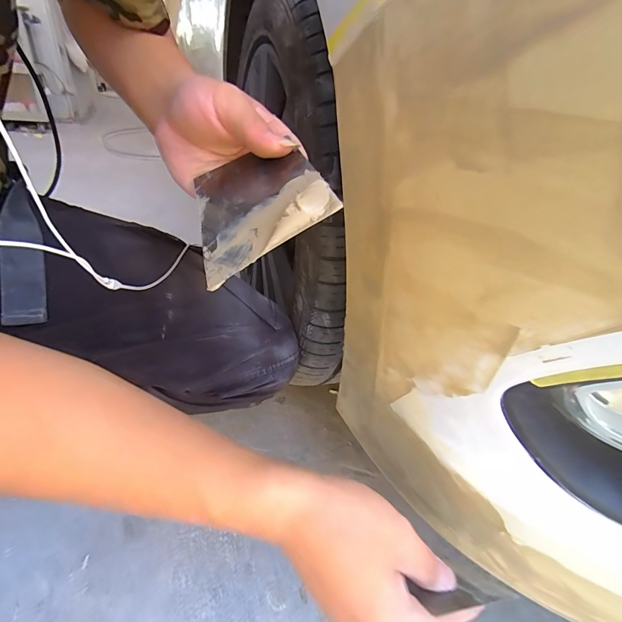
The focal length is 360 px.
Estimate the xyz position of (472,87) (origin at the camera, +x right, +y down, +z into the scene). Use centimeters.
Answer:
(8.7, -12.1, 19.3)

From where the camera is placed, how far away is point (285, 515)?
8.11 inches

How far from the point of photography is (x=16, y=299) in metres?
0.329

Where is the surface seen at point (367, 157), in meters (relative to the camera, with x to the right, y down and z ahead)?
(0.042, -0.114, 0.268)

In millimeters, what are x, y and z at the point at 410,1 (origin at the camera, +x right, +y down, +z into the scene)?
(59, -184, 214)

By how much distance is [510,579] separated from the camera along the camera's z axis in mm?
273

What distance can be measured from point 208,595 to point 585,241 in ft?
1.603

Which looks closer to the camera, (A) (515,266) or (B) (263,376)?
(A) (515,266)

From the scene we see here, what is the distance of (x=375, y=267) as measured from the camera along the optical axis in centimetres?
28.3

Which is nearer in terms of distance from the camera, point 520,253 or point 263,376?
point 520,253

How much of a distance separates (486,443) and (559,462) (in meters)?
0.043

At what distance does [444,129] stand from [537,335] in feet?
0.423

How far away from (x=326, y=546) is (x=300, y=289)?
27.5 cm

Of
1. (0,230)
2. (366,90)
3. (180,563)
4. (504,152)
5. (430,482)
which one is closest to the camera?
(504,152)

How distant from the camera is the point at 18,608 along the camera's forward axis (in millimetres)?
377

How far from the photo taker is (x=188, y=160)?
258mm

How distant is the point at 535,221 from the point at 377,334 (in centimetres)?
14.6

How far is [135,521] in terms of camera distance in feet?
1.509

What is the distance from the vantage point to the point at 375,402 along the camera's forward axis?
32.7 centimetres

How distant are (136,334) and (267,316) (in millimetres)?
140

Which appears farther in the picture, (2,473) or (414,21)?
(414,21)

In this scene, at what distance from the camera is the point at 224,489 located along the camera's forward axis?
20.6 centimetres

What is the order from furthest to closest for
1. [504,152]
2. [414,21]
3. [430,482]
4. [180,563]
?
[180,563]
[430,482]
[414,21]
[504,152]
